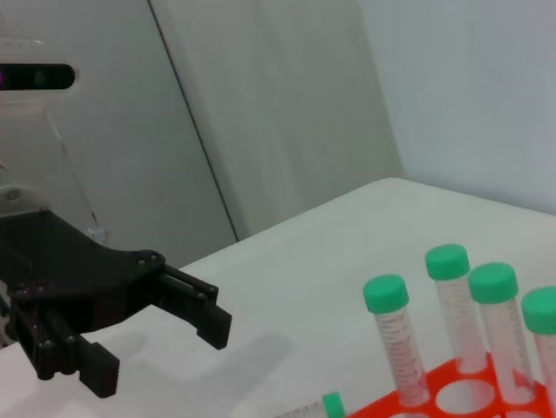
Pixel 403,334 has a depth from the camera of 33 centimeters.
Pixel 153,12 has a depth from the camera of 165 centimeters.
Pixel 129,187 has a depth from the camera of 170 centimeters.
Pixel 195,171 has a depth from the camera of 175 centimeters.
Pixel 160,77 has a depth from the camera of 166 centimeters.
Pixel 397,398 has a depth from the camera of 36 centimeters.
